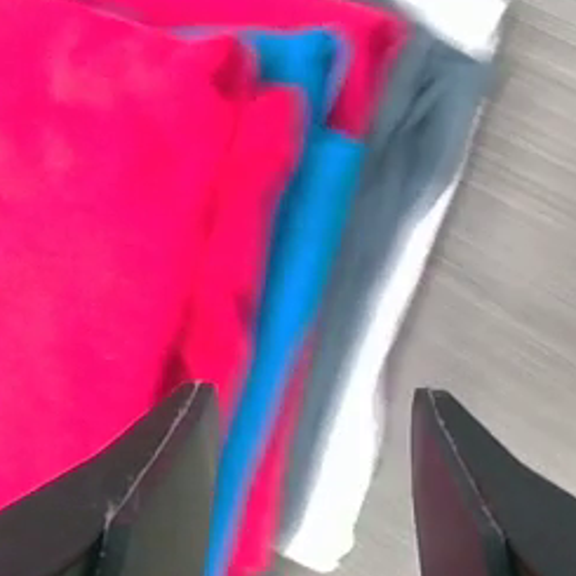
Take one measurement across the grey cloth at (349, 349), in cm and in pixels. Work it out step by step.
Real span ≈ 18.0 cm
Edges: (284, 546), (450, 46)
Span in pixels = √((450 − 284)² + (546 − 46)²) = 527 px
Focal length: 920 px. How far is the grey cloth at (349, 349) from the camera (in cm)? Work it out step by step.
Distance = focal length × real span ÷ span in pixels = 920 × 18.0 ÷ 527 = 31.4 cm
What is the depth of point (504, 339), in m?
0.328
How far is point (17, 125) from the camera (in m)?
0.274
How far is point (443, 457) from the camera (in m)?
0.114
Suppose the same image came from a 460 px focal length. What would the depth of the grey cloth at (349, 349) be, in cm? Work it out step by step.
Distance = focal length × real span ÷ span in pixels = 460 × 18.0 ÷ 527 = 15.7 cm
